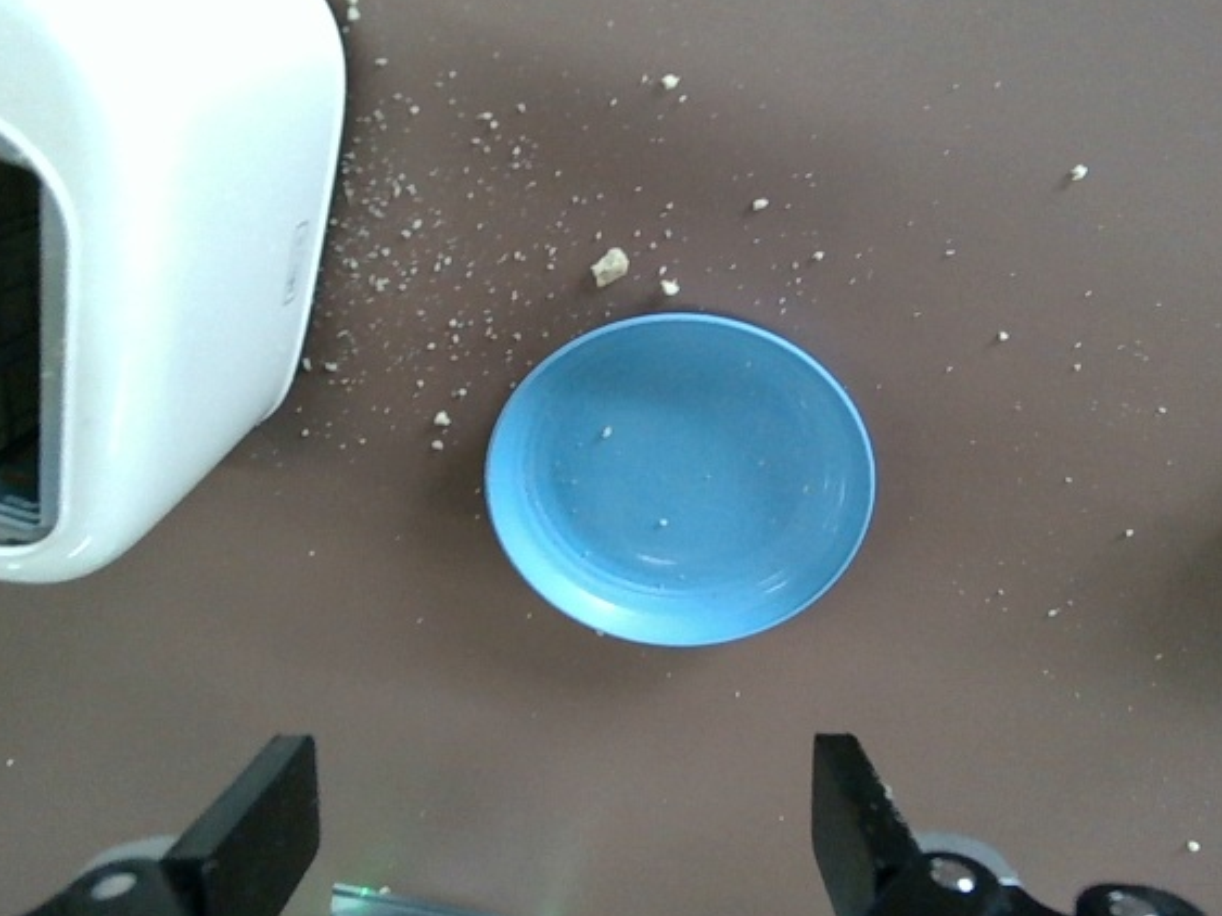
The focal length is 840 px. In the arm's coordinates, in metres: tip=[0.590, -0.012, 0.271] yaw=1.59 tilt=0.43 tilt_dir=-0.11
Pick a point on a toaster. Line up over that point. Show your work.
Toaster: at (133, 66)
Where the gripper would land: (632, 280)
Offset right in the image ~ -0.127 m
Offset up in the image ~ 0.112 m
Image right, in the arm's axes = (cos(yaw), sin(yaw)) = (cos(1.59), sin(1.59)) = (-0.019, 1.000)
Image up, in the arm's axes = (-sin(yaw), cos(yaw)) = (-1.000, -0.019)
Move = offset right * image right + offset up * image up = -0.127 * (-0.019, 1.000) + 0.112 * (-1.000, -0.019) = (-0.110, -0.129) m
Target = tip + move = (0.590, -0.012) + (-0.110, -0.129) = (0.480, -0.141) m
Distance to move = sqrt((-0.110)**2 + (-0.129)**2) = 0.170 m
Lined up to begin with (within 0.02 m)? 0.170 >= 0.02, so no
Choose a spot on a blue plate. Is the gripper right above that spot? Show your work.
Blue plate: at (680, 474)
Where the gripper would land: (632, 280)
Offset right in the image ~ 0.025 m
Offset up in the image ~ -0.103 m
Image right, in the arm's axes = (cos(yaw), sin(yaw)) = (cos(1.59), sin(1.59)) = (-0.019, 1.000)
Image up, in the arm's axes = (-sin(yaw), cos(yaw)) = (-1.000, -0.019)
Move = offset right * image right + offset up * image up = 0.025 * (-0.019, 1.000) + (-0.103) * (-1.000, -0.019) = (0.103, 0.027) m
Target = tip + move = (0.590, -0.012) + (0.103, 0.027) = (0.693, 0.015) m
Distance to move = sqrt(0.103**2 + 0.027**2) = 0.106 m
Lined up (within 0.02 m)? 0.106 >= 0.02, so no
